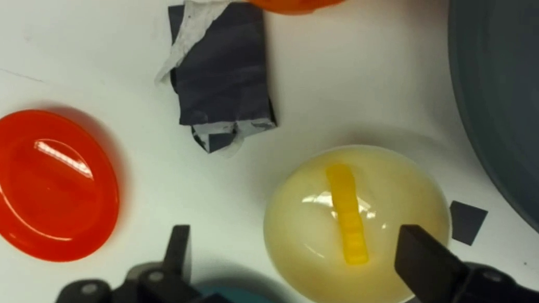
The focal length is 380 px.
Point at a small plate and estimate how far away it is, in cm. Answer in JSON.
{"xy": [299, 260], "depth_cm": 18.5}
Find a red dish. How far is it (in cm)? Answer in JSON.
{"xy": [47, 185], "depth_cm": 23.9}
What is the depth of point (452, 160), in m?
0.20
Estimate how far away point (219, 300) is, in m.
0.10
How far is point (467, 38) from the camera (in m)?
0.17
